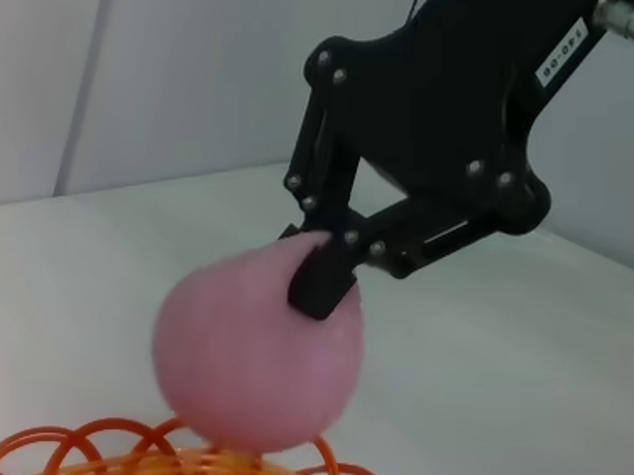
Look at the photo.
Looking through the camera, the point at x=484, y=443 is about 49.6 centimetres away.
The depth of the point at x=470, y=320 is 63.8 centimetres.
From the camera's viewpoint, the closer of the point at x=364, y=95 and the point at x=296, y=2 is the point at x=364, y=95.
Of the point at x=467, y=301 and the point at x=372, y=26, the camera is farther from the point at x=372, y=26.
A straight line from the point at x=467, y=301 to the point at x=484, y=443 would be 18.3 centimetres long.
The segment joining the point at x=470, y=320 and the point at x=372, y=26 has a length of 31.3 centimetres.
